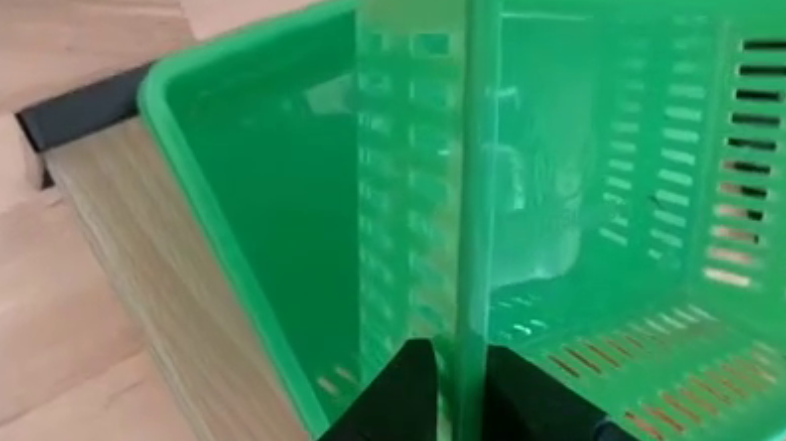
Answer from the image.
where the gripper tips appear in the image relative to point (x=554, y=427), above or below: above
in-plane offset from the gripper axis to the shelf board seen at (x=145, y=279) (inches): left: 3.6 and down: 1.0
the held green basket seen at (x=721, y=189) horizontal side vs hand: right
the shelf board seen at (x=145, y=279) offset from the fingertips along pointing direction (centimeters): 9.3
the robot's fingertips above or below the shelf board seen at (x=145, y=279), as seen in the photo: below
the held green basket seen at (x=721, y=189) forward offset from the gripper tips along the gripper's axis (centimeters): 11.2
